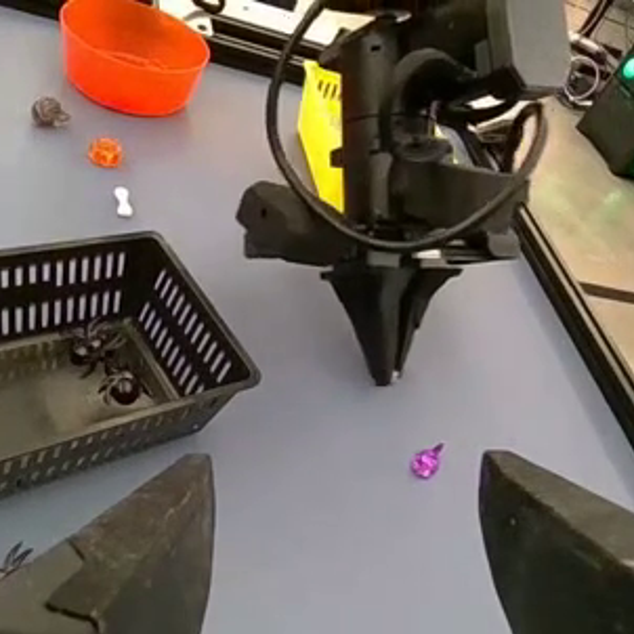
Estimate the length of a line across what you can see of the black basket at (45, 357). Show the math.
Physical size ≈ 10.9 cm
Edges: (19, 248), (91, 465)
Apparent size = √((91 - 19)² + (465 - 248)²) = 229 px
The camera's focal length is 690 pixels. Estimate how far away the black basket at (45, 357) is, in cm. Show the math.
Depth = focal length · physical size / apparent size = 690 · 10.9 / 229 = 32.8 cm
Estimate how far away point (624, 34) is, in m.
3.85
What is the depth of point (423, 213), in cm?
38.2
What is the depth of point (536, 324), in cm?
54.2
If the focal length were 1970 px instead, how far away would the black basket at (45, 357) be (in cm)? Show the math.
Depth = focal length · physical size / apparent size = 1970 · 10.9 / 229 = 93.8 cm
